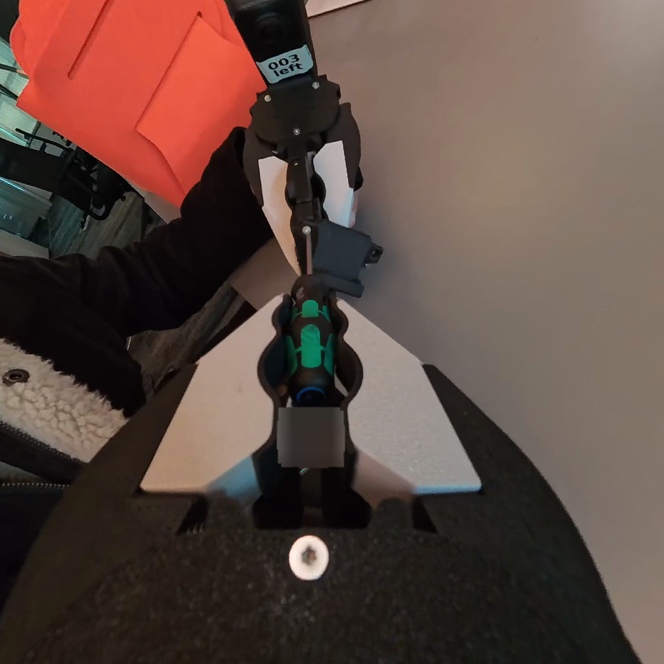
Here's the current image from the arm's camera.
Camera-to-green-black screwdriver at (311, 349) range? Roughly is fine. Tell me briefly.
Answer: 11 cm, roughly.
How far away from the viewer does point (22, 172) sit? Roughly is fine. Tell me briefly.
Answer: Roughly 199 cm from the viewpoint.
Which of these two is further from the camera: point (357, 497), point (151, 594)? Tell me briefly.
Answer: I'd go with point (357, 497).
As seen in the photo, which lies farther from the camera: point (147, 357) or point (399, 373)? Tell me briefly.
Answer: Looks like point (147, 357).
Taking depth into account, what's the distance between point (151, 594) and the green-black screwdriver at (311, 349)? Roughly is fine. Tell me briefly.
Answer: They're about 7 cm apart.
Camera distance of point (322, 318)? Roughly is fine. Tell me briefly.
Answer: 12 cm, roughly.
